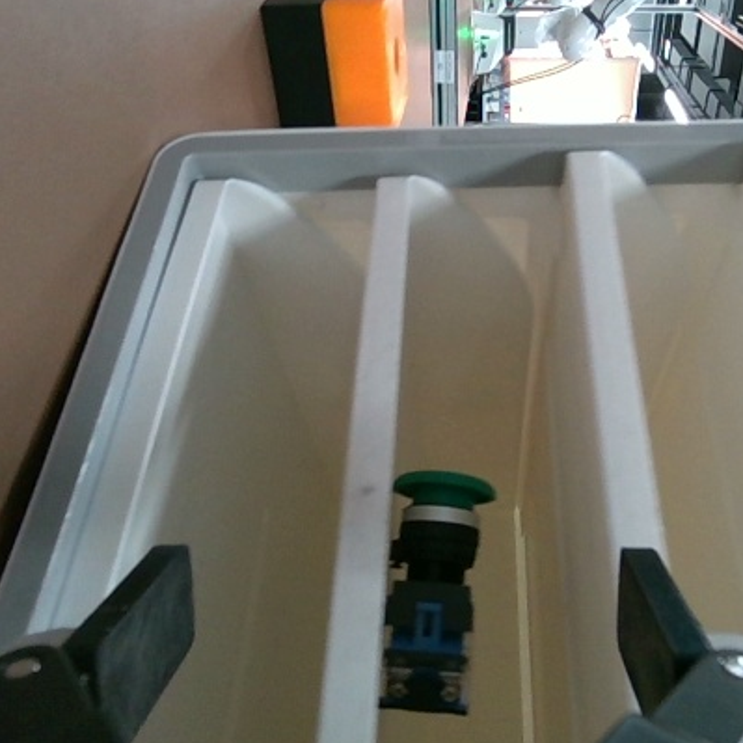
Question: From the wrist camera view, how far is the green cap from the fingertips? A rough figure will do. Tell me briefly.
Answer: approx 0.09 m

